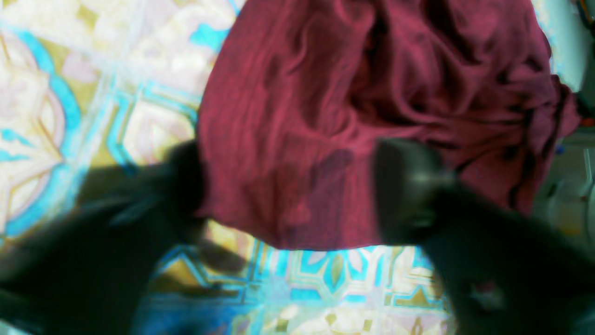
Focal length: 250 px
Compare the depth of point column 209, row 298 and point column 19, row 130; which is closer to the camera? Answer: point column 19, row 130
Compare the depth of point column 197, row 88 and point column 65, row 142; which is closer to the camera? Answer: point column 65, row 142
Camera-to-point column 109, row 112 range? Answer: 9.8 centimetres
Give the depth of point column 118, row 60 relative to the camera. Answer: 10.1 centimetres
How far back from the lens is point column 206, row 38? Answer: 11.8 centimetres
